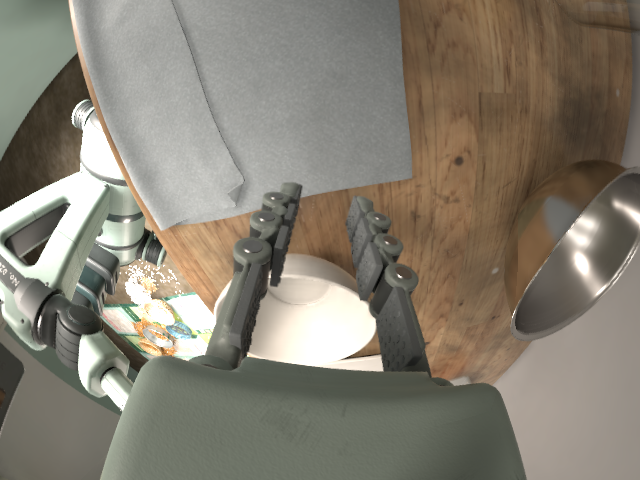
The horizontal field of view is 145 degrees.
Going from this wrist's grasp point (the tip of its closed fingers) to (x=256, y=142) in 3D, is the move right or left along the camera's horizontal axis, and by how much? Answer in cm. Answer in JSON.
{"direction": "left", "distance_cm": 5.2}

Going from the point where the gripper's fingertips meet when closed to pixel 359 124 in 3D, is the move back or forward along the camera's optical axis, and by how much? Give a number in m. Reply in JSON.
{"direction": "forward", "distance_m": 0.024}

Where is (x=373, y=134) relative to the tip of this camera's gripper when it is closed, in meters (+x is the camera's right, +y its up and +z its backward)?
(0.038, 0.067, -0.028)

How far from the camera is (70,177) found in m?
0.40

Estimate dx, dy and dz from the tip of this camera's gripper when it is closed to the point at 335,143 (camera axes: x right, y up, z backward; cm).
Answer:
(0.9, 6.1, -3.3)

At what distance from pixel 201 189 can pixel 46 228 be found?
548 mm

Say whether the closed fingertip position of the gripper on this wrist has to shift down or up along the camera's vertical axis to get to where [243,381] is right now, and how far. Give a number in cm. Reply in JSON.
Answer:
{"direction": "down", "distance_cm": 3.8}

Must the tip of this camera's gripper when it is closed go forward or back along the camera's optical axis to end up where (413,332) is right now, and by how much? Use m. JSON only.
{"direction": "back", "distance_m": 0.075}

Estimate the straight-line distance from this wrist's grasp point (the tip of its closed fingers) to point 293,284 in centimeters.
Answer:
13.5

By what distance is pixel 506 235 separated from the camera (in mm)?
235

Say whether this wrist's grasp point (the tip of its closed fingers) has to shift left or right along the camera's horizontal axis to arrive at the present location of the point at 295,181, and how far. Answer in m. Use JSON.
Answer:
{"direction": "left", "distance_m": 0.023}

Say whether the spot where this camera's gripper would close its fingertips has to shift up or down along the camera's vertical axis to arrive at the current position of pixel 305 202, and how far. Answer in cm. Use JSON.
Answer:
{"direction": "up", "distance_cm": 2.0}

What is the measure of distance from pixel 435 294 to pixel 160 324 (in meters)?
2.54

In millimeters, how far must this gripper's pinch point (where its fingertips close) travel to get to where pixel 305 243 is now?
96

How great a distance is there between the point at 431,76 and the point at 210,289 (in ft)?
1.03

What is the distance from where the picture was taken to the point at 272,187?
20.5cm

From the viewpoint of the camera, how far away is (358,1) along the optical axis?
115 mm

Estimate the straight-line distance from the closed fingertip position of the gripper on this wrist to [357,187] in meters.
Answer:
0.07

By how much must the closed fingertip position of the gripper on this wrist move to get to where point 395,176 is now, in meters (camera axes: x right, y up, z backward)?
(0.059, 0.040, -0.048)

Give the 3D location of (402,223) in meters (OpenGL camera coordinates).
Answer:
(0.077, 0.015, -0.228)
